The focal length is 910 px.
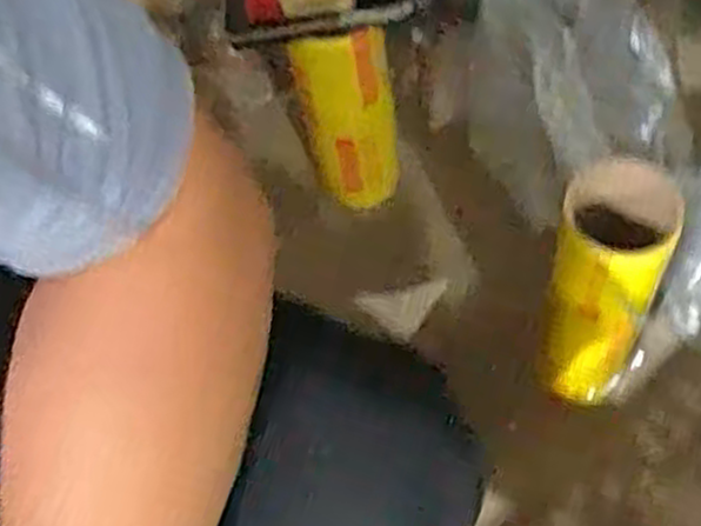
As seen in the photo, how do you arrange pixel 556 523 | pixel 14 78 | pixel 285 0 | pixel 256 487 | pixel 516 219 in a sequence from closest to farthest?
pixel 14 78 < pixel 256 487 < pixel 285 0 < pixel 556 523 < pixel 516 219

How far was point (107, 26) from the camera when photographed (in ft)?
1.014

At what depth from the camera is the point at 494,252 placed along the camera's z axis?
1003mm

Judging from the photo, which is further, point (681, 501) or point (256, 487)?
point (681, 501)

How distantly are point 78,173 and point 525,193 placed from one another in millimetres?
745

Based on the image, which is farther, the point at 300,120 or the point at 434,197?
the point at 434,197

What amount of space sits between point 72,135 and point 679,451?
726 millimetres

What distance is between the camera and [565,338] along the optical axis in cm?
74.0

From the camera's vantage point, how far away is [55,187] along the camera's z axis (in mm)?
307

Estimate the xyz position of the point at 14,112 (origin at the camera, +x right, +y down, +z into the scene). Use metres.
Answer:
(-0.099, -0.045, 0.283)

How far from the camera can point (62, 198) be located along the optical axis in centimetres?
31.0

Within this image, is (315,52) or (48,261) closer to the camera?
(48,261)

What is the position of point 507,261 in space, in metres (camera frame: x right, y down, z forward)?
(0.174, -0.001, 0.994)

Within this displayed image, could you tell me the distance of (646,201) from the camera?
66.9cm

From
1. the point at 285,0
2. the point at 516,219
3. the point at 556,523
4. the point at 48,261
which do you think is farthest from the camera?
the point at 516,219

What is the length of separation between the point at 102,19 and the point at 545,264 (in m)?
0.731

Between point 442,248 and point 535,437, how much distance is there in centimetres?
24.4

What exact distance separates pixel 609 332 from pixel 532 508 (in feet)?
0.818

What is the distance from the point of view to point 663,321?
909mm

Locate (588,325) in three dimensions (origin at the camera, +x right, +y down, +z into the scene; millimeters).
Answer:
(190, 50, 713)

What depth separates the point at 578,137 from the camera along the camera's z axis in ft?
2.809

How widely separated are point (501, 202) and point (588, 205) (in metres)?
0.322

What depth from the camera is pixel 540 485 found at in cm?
87.9
